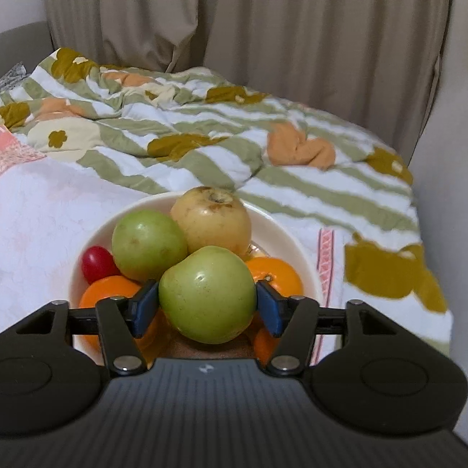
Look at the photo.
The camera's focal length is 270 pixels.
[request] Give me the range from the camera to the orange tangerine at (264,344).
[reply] 14.1 cm
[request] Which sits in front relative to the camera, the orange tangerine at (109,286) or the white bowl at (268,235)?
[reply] the orange tangerine
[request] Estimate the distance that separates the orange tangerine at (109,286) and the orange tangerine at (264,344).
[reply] 10.7 cm
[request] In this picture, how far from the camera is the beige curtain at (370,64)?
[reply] 87.0 cm
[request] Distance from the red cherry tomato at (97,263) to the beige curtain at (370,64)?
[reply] 128.5 cm
